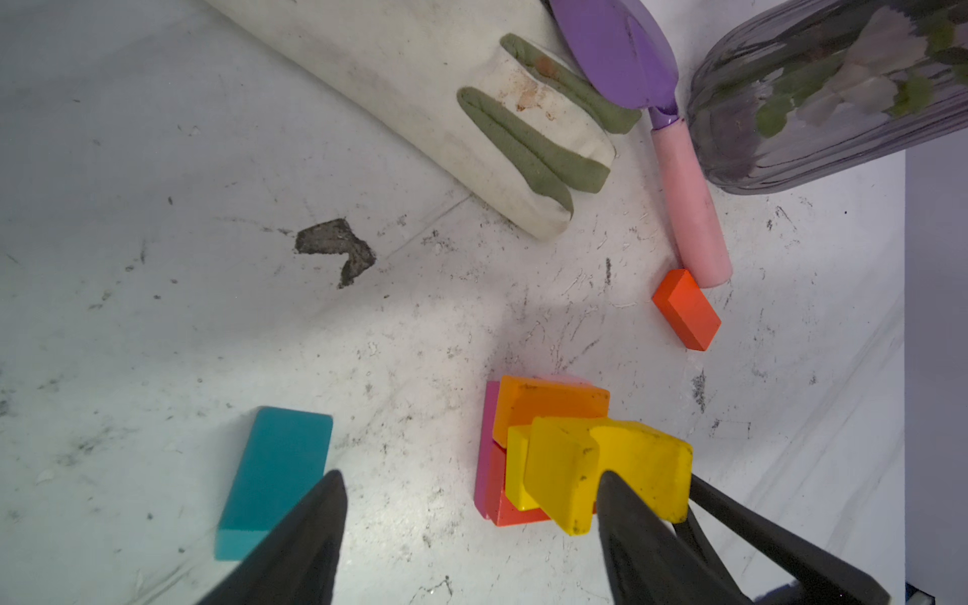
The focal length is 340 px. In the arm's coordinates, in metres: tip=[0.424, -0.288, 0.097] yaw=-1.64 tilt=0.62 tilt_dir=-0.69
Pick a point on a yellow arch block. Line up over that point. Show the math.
Yellow arch block: at (576, 448)
Where the gripper would land: (411, 415)
Error right in the image ≈ 0.041 m
Error up in the image ≈ 0.004 m
Image right, in the arm's axes = (cos(yaw), sin(yaw)) = (cos(-1.64), sin(-1.64)) = (-0.069, -0.998)
Image up, in the arm's axes = (-sin(yaw), cos(yaw)) = (0.998, -0.069)
Move = error right * image right + error up * image up = 0.041 * (-0.069, -0.998) + 0.004 * (0.998, -0.069) = (0.001, -0.041) m
New position = tip + move = (0.424, -0.288) + (0.001, -0.041) = (0.425, -0.329) m
Length of the move = sqrt(0.001^2 + (-0.041)^2) = 0.041 m
Lined up already (within 0.02 m)? 0.041 >= 0.02, so no
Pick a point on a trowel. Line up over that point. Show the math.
Trowel: at (616, 41)
Where the gripper would land: (411, 415)
Error right in the image ≈ 0.097 m
Error up in the image ≈ 0.175 m
Image right, in the arm's axes = (cos(yaw), sin(yaw)) = (cos(-1.64), sin(-1.64)) = (-0.069, -0.998)
Image up, in the arm's axes = (-sin(yaw), cos(yaw)) = (0.998, -0.069)
Move = error right * image right + error up * image up = 0.097 * (-0.069, -0.998) + 0.175 * (0.998, -0.069) = (0.168, -0.109) m
New position = tip + move = (0.424, -0.288) + (0.168, -0.109) = (0.592, -0.397) m
Length of the move = sqrt(0.168^2 + (-0.109)^2) = 0.200 m
Lined up already (within 0.02 m)? 0.200 >= 0.02, so no
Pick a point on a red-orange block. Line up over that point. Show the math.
Red-orange block: at (683, 305)
Where the gripper would land: (411, 415)
Error right in the image ≈ 0.173 m
Error up in the image ≈ 0.049 m
Image right, in the arm's axes = (cos(yaw), sin(yaw)) = (cos(-1.64), sin(-1.64)) = (-0.069, -0.998)
Image up, in the arm's axes = (-sin(yaw), cos(yaw)) = (0.998, -0.069)
Move = error right * image right + error up * image up = 0.173 * (-0.069, -0.998) + 0.049 * (0.998, -0.069) = (0.037, -0.176) m
New position = tip + move = (0.424, -0.288) + (0.037, -0.176) = (0.461, -0.464) m
Length of the move = sqrt(0.037^2 + (-0.176)^2) = 0.180 m
Lined up already (within 0.02 m)? 0.180 >= 0.02, so no
